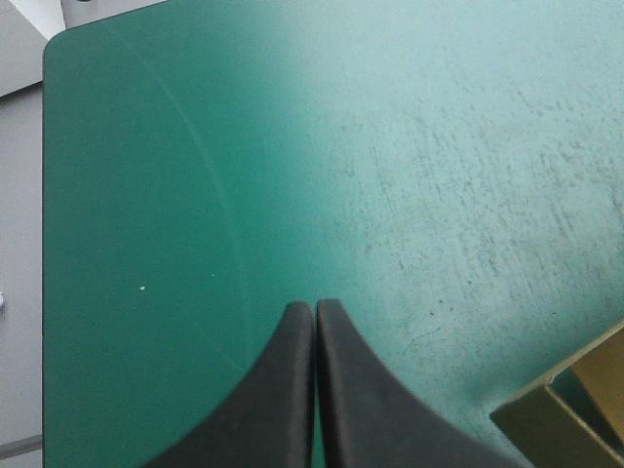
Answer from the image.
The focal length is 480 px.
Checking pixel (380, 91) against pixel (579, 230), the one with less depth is pixel (579, 230).
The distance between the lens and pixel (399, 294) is 16.5 inches.
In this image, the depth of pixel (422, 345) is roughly 15.8 inches.
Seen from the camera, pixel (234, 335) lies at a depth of 16.9 inches.
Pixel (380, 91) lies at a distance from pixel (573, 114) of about 7.1 inches.
